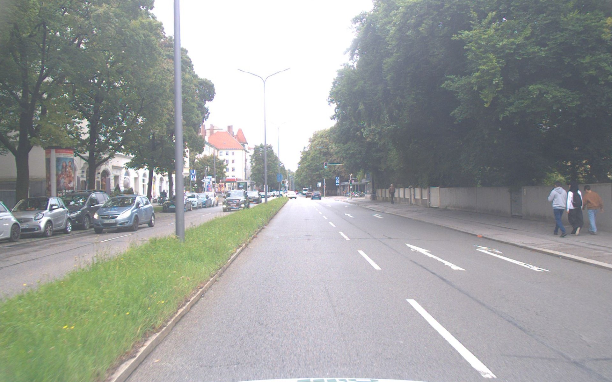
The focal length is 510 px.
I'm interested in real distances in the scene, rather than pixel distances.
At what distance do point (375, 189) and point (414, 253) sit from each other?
57485 mm

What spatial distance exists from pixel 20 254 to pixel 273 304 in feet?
35.1

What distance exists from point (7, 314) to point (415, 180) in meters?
45.8

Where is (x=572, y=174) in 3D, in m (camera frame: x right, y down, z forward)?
(10.19, -0.51, 20.08)

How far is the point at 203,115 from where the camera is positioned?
49.2m

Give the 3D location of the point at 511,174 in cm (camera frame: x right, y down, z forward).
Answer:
(1114, -70, 2856)

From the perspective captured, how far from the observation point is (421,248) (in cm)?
1398

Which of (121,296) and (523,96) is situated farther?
(523,96)

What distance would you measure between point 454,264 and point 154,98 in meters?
25.2

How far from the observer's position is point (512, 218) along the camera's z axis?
24.3 m

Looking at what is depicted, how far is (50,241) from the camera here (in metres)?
18.8

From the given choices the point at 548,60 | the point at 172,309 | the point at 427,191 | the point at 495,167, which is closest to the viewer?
the point at 172,309

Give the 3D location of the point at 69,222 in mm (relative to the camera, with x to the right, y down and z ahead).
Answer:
(-10207, 1417, 21770)

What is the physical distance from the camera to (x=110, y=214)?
846 inches

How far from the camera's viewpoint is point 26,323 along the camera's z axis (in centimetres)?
468

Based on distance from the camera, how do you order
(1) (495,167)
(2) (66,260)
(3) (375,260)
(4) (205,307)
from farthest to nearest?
(1) (495,167) → (2) (66,260) → (3) (375,260) → (4) (205,307)

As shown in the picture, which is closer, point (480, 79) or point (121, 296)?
point (121, 296)

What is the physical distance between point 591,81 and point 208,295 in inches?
670

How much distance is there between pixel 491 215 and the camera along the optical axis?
26.4m

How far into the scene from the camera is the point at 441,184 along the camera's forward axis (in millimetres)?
41644

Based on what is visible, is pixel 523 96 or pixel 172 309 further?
pixel 523 96

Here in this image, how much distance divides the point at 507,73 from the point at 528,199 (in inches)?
336

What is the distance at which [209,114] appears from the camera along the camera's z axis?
52322 millimetres
